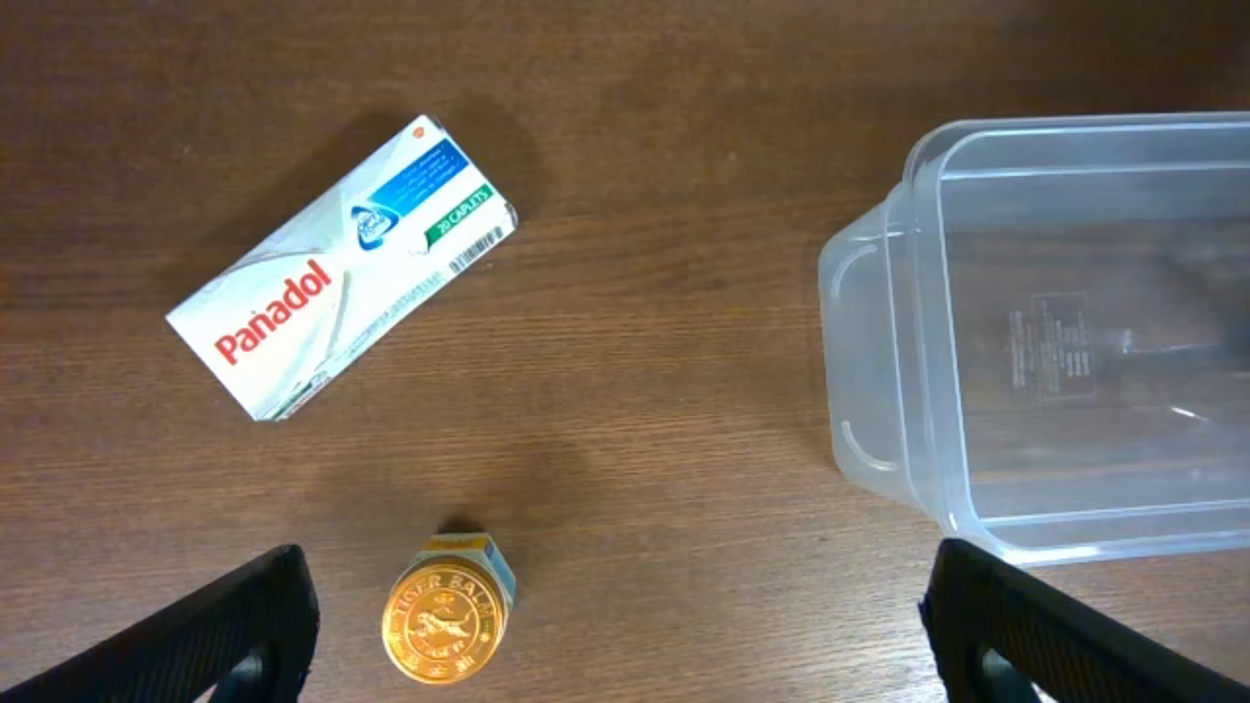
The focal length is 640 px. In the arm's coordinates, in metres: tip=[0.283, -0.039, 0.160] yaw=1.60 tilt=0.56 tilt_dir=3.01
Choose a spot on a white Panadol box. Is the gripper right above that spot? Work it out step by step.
White Panadol box: pixel (288, 315)
Where the gripper would land: (581, 473)
Error right in the picture ≈ -0.107 m
Error up in the picture ≈ 0.059 m
Picture right, in the arm's axes = (cos(yaw), sin(yaw)) = (cos(1.60), sin(1.60)) = (-0.029, 1.000)
Picture up, in the arm's axes = (-sin(yaw), cos(yaw)) = (-1.000, -0.029)
Move = error right × picture right + error up × picture up = -0.107 × (-0.029, 1.000) + 0.059 × (-1.000, -0.029) = (-0.056, -0.109) m
Target = tip + move = (0.283, -0.039) + (-0.056, -0.109) = (0.227, -0.148) m
Distance to move = √((-0.056)² + (-0.109)²) = 0.123 m
Lined up (within 0.02 m)? 0.123 ≥ 0.02, so no
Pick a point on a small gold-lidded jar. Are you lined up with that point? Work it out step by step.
Small gold-lidded jar: pixel (454, 594)
Where the gripper would land: (581, 473)
Error right in the picture ≈ -0.042 m
Error up in the picture ≈ -0.034 m
Picture right, in the arm's axes = (cos(yaw), sin(yaw)) = (cos(1.60), sin(1.60)) = (-0.029, 1.000)
Picture up, in the arm's axes = (-sin(yaw), cos(yaw)) = (-1.000, -0.029)
Move = error right × picture right + error up × picture up = -0.042 × (-0.029, 1.000) + (-0.034) × (-1.000, -0.029) = (0.035, -0.041) m
Target = tip + move = (0.283, -0.039) + (0.035, -0.041) = (0.318, -0.080) m
Distance to move = √(0.035² + (-0.041)²) = 0.054 m
Lined up (within 0.02 m)? 0.054 ≥ 0.02, so no
